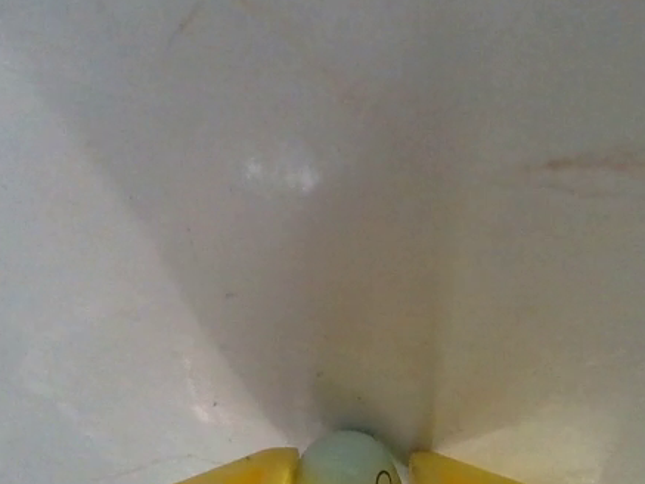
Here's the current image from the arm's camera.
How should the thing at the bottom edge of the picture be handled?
Keep a gentle, even grip on it, since its smooth curved surface could slip or roll away.
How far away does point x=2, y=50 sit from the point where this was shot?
~74 mm
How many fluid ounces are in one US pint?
16 fluid ounces
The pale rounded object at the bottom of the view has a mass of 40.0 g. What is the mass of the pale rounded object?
Its mass is 40.0 g.
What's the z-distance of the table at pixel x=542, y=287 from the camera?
~63 mm
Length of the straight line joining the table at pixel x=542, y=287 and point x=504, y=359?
~12 mm
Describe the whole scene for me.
The view is mostly a glossy, whitish surface with soft shadows, a bright reflection and some faint brownish marks. At the bottom edge, two yellow fingers sit on either side of a pale, smooth, rounded object with a small dark looped mark on it.
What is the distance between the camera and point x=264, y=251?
~75 mm
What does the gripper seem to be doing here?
It seems to be grasping or carrying a pale rounded object between its two fingers.
